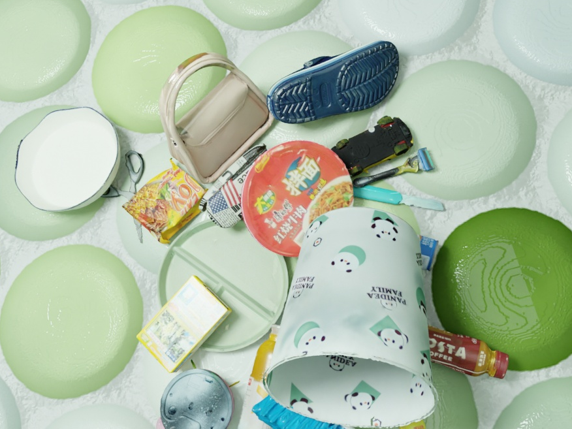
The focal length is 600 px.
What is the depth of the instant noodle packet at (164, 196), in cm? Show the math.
Edges: (142, 227), (192, 177)
Real span parallel to the image plane ≈ 12.5 cm
Span in the image = sqrt((192 - 142)^2 + (227 - 177)^2) = 71 px
Depth = focal length * real span / span in the image = 600 * 12.5 / 71 = 105.6 cm
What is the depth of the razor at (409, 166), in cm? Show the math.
Edges: (353, 180), (432, 162)
Real span parallel to the image plane ≈ 14.1 cm
Span in the image = sqrt((432 - 353)^2 + (180 - 162)^2) = 81 px
Depth = focal length * real span / span in the image = 600 * 14.1 / 81 = 104.4 cm
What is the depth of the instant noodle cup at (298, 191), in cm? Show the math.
Edges: (251, 234), (336, 153)
Real span parallel to the image plane ≈ 19.6 cm
Span in the image = sqrt((336 - 251)^2 + (234 - 153)^2) = 117 px
Depth = focal length * real span / span in the image = 600 * 19.6 / 117 = 100.5 cm
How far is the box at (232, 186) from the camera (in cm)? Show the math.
Edges: (266, 148), (210, 219)
Real span parallel to the image plane ≈ 15.7 cm
Span in the image = sqrt((266 - 210)^2 + (219 - 148)^2) = 90 px
Depth = focal length * real span / span in the image = 600 * 15.7 / 90 = 104.7 cm
